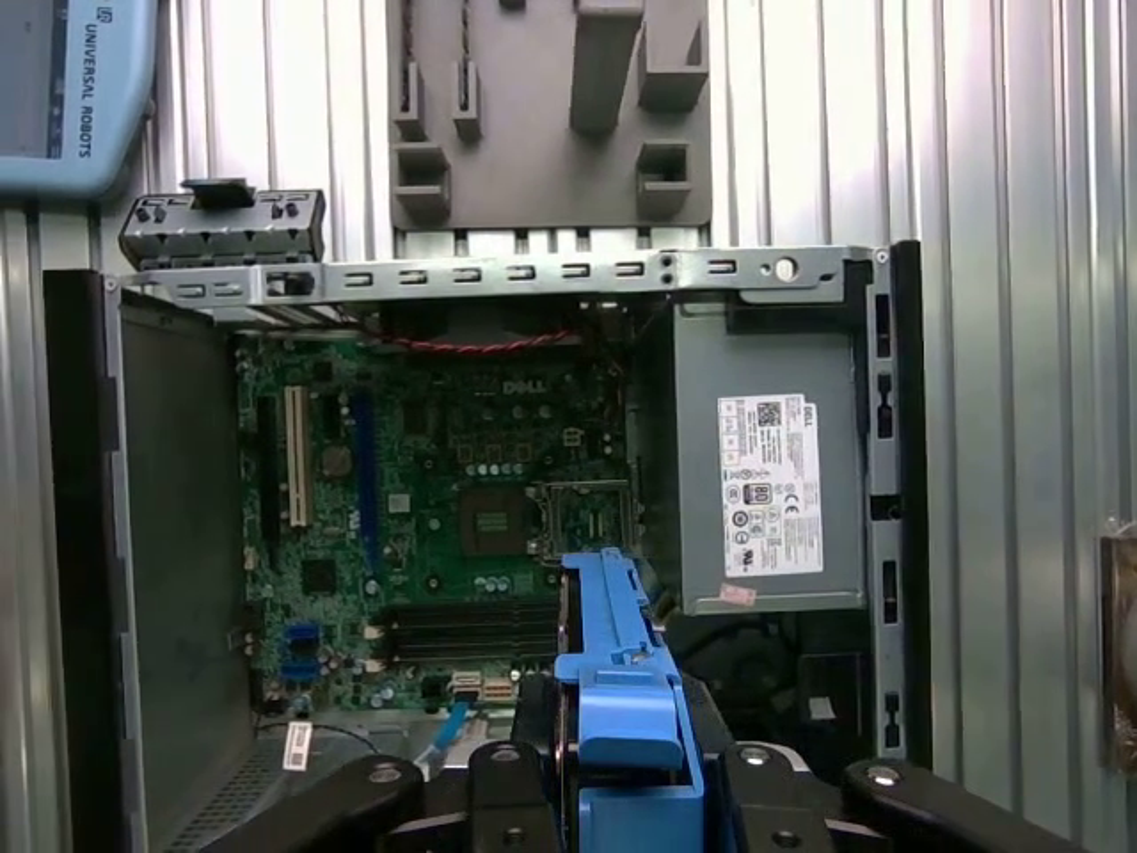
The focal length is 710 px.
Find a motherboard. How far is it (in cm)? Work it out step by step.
Location: (461, 516)
Edges: (244, 524), (633, 519)
Size in the image = √((633 - 244)² + (524 - 519)²) = 389 px
True size ≈ 24.5 cm
Depth = focal length · true size / size in the image = 710 · 24.5 / 389 = 44.7 cm
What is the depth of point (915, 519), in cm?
29.1
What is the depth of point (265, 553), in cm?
44.3
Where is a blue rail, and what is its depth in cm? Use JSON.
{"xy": [612, 685], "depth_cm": 13.1}
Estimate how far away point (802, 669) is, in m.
0.308
